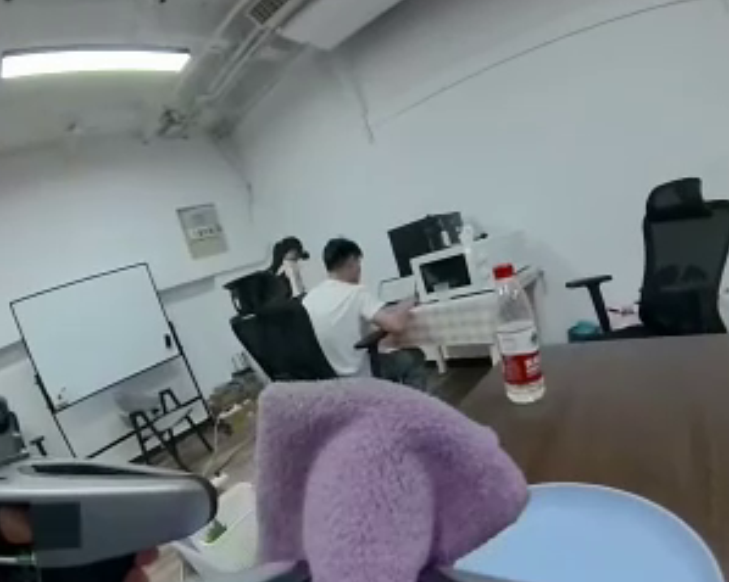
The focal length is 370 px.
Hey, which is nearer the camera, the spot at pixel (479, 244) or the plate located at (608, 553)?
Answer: The nearer one is the plate located at (608, 553).
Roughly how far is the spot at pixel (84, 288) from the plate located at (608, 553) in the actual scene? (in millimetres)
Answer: About 3648 mm apart.
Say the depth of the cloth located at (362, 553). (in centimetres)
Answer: I'd estimate 8.0 cm.
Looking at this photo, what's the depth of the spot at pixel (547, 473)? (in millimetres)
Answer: Roughly 375 mm from the viewpoint.
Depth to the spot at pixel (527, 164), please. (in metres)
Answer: Depth: 2.634 m.
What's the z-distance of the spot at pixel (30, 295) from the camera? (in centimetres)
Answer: Maybe 241.6 cm.
